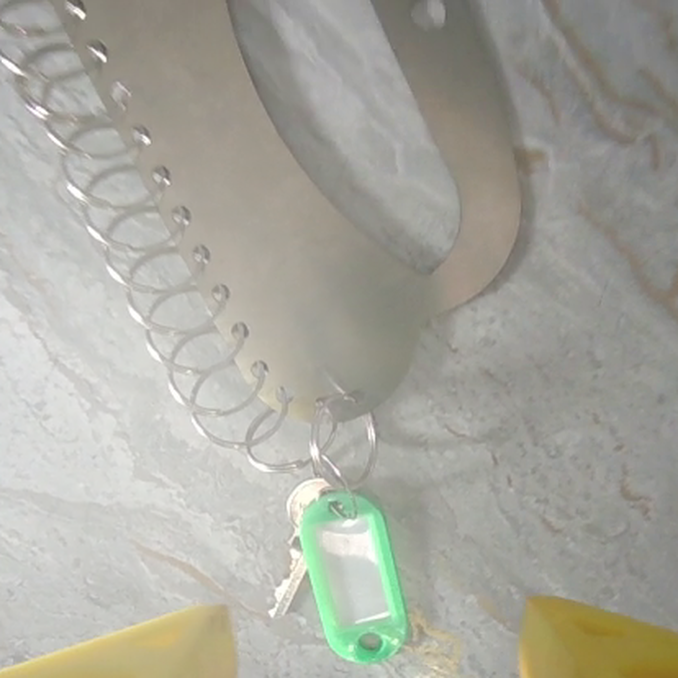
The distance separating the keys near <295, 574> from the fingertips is 7.8 cm.
